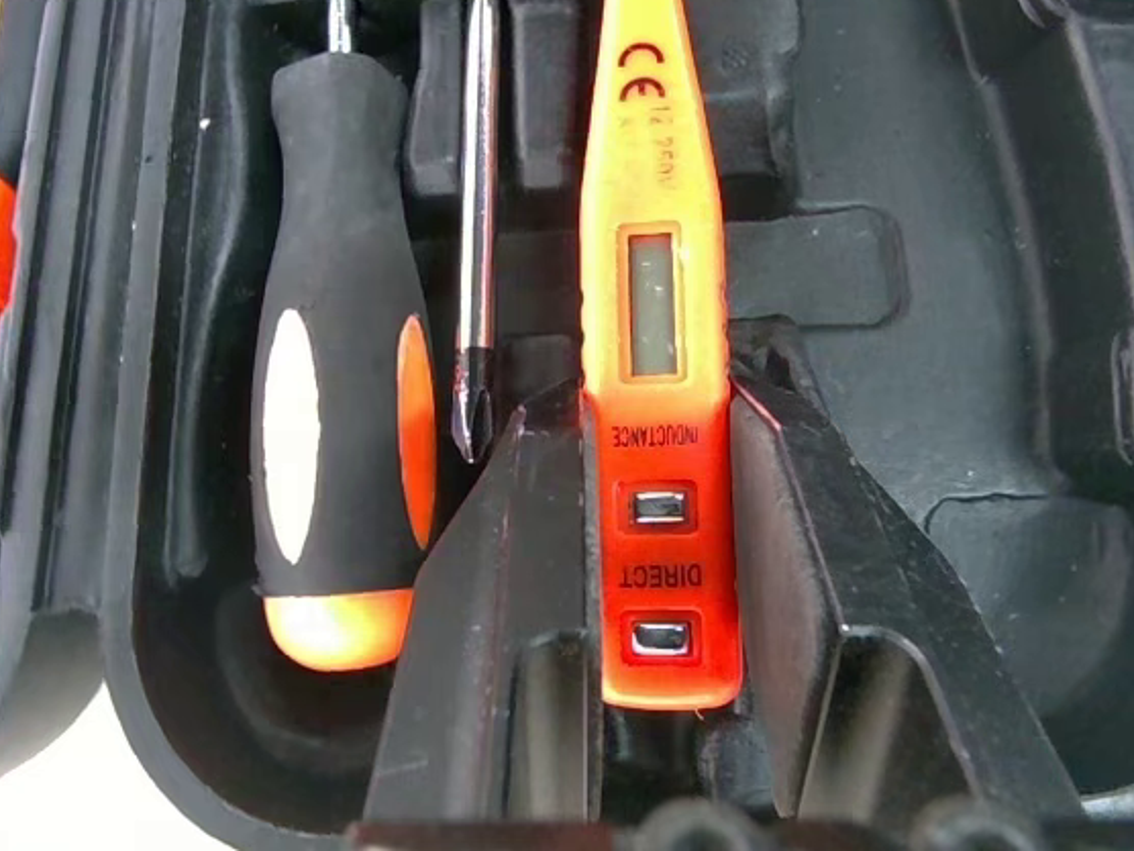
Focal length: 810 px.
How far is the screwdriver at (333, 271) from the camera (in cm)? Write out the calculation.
True span ≈ 1.9 cm
Edges: (270, 271), (417, 271)
Span in the image = 417 − 270 = 147 px
Distance from the camera = focal length × true span / span in the image = 810 × 1.9 / 147 = 10.5 cm
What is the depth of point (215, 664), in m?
0.101
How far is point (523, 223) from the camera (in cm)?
12.0
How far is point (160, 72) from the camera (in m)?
0.111
